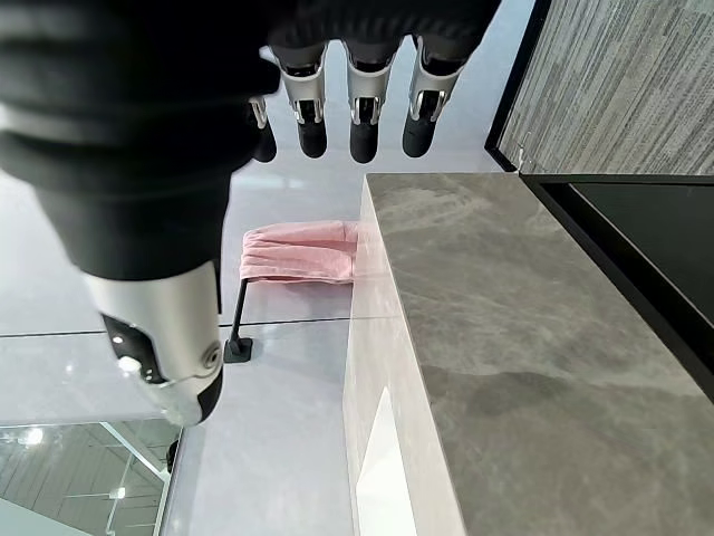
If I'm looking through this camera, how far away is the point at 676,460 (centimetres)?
~14.6 centimetres

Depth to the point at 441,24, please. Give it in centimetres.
~6.8 centimetres

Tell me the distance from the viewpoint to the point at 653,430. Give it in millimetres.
~155 millimetres

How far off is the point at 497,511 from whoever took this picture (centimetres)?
~12.7 centimetres

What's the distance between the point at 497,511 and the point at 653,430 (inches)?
~3.4 inches

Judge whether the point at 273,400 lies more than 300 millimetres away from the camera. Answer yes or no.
Yes

